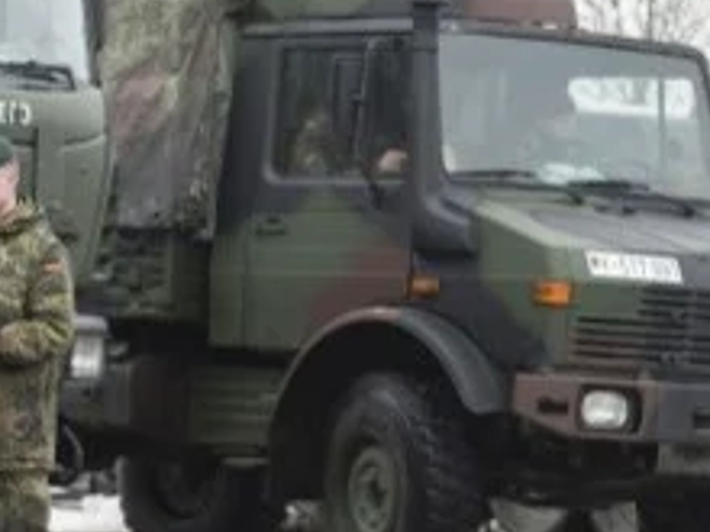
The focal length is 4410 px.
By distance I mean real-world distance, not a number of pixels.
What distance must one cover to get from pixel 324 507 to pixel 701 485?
5.28 ft

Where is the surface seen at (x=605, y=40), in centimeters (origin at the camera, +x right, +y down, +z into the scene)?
(107, -97, 1882)

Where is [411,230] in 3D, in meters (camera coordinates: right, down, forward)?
(0.23, -0.15, 18.22)

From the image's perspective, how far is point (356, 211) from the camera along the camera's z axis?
1855 centimetres

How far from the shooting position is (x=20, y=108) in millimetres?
16221

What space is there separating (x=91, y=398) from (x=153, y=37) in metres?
1.64

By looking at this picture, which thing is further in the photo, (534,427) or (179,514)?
(179,514)

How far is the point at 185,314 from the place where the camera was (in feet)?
63.8

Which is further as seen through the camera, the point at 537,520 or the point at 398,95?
the point at 537,520

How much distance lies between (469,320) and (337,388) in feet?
3.49

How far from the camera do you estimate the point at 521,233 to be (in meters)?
17.7

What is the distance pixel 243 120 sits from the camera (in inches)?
761

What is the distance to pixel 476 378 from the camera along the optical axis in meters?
17.8

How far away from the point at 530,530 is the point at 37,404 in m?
9.66

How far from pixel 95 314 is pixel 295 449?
1193mm

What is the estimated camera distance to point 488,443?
18.3 metres

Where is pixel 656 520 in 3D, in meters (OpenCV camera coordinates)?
(1.30, 1.10, 19.02)

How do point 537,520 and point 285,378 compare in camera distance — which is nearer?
point 285,378

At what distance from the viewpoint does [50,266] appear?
13.9 metres

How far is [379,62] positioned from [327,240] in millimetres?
817

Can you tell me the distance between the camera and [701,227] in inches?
728
